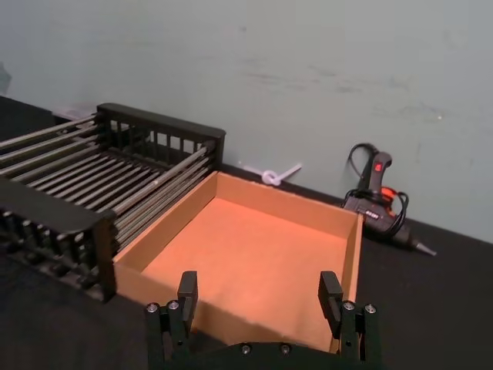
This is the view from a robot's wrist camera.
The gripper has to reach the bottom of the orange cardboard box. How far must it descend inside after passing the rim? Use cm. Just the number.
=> 3.7
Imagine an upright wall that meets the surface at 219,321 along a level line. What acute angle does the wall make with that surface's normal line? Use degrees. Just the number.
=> 89
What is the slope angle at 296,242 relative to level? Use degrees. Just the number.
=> 1
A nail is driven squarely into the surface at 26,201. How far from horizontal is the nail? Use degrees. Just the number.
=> 89
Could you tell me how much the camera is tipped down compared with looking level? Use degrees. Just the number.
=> 29
